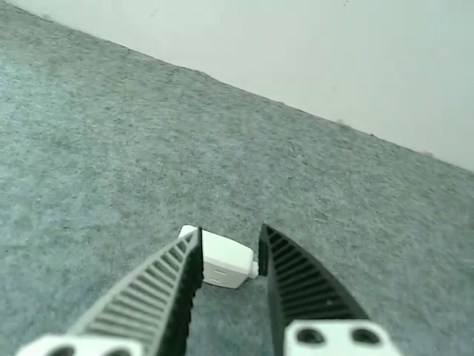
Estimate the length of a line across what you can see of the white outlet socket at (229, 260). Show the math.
Actual size ≈ 3.3 cm
Opposite edges: (229, 239), (229, 288)
Size in pixels = 288 - 239 = 49 px
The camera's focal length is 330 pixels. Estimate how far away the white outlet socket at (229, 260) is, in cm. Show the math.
Depth = focal length * actual size / size in pixels = 330 * 3.3 / 49 = 22.2 cm
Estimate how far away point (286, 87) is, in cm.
41.2
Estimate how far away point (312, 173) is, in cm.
34.2
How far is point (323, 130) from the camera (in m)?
0.41
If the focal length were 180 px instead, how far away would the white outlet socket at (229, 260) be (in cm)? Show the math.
Depth = focal length * actual size / size in pixels = 180 * 3.3 / 49 = 12.1 cm
